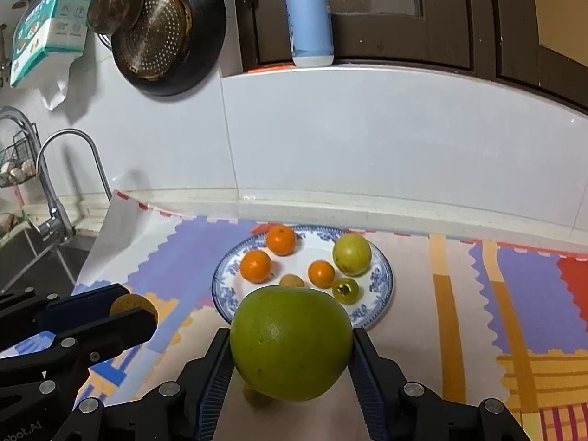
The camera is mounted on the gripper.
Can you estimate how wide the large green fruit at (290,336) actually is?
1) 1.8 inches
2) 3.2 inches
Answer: 1
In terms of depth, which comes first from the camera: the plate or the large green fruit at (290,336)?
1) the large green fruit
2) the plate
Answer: 1
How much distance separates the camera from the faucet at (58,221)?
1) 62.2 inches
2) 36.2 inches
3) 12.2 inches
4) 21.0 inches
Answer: 4
